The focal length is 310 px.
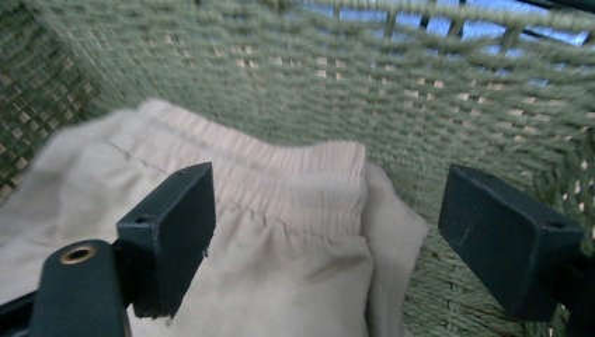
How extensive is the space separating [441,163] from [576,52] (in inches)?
3.72

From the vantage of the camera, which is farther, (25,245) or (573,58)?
(25,245)

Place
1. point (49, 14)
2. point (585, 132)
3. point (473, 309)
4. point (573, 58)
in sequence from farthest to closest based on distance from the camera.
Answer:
point (49, 14), point (473, 309), point (585, 132), point (573, 58)

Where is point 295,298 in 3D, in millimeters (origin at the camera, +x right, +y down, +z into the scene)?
(-1, 69, 161)

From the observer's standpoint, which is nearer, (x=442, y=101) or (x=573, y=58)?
(x=573, y=58)

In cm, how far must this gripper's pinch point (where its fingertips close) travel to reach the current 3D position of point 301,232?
6.1

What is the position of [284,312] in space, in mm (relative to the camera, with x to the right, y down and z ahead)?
(-7, 76, 159)

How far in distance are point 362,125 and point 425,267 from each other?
96mm

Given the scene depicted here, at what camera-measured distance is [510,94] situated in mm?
144

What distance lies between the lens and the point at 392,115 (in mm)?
184

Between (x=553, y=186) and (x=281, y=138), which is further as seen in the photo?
(x=281, y=138)

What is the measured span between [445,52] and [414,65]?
1.5cm

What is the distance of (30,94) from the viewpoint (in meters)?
0.245

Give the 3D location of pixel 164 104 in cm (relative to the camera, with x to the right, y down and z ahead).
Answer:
(-9.4, -4.5, 21.6)

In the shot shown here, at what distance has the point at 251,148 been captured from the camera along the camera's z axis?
0.201m

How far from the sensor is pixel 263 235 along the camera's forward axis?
17.2 centimetres

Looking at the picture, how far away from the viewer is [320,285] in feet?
0.489

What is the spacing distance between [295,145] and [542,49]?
15.7 centimetres

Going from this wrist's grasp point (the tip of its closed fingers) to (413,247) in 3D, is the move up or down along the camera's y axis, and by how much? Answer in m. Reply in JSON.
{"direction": "down", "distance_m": 0.030}

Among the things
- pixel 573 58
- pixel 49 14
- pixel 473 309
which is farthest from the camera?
pixel 49 14

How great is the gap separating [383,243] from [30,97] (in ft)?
0.960

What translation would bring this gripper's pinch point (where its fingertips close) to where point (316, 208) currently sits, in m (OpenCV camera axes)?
(0.001, 0.014, 0.044)

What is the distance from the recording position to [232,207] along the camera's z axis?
0.599 feet

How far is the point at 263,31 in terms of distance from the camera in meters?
0.168

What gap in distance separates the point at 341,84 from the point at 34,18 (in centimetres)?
24.5

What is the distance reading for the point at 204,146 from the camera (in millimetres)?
201

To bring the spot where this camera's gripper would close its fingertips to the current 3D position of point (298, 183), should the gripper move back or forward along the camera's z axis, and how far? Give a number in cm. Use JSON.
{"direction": "forward", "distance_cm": 6.2}
